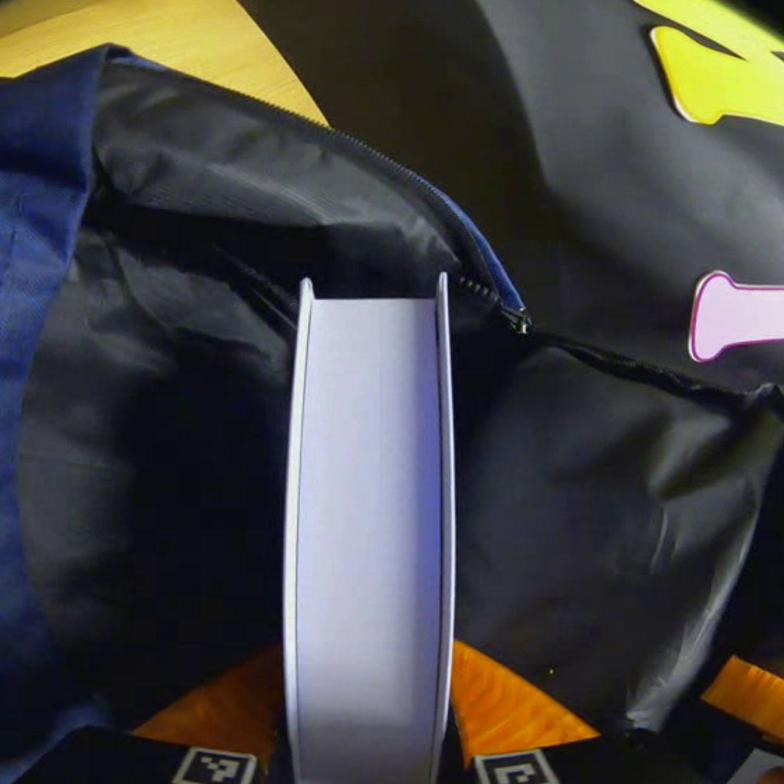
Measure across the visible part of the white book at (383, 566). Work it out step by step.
Actual span ~ 3.9 cm
Endpoints: (283, 566), (454, 566)
Span in pixels = 454 - 283 = 171 px
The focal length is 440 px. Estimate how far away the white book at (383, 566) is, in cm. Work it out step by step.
Distance = focal length * actual span / span in pixels = 440 * 3.9 / 171 = 10.0 cm
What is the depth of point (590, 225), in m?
0.36
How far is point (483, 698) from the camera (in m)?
0.10
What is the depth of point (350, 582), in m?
0.10
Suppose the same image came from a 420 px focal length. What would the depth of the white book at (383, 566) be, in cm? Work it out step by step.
Distance = focal length * actual span / span in pixels = 420 * 3.9 / 171 = 9.6 cm
